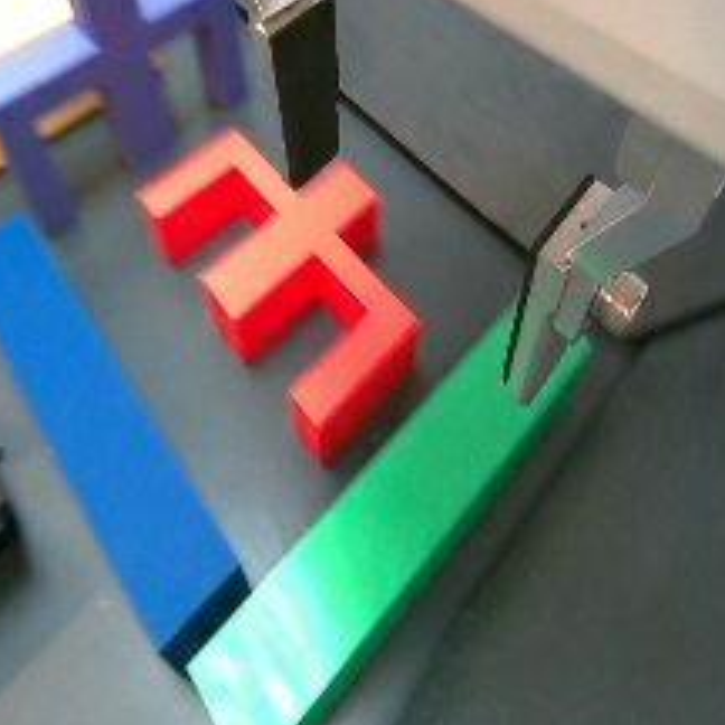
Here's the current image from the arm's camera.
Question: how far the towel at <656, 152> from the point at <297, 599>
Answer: I can't find the towel in this picture.

Question: Point to a blue bar.
Answer: <99, 387>

Question: For the point at <88, 672> and the purple cross-shaped block at <112, 72>, which is farther from the camera?
Answer: The purple cross-shaped block at <112, 72>

Question: From this vantage point, how far off is the red zigzag block at <280, 253>?
Answer: Roughly 0.283 metres

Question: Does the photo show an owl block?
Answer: Nope

Question: The point at <632, 461> is how far from the camera?
Answer: Roughly 0.229 metres

Question: Which is closer to the camera if you compare the point at <189, 421> and the point at <589, 280>?
Answer: The point at <589, 280>

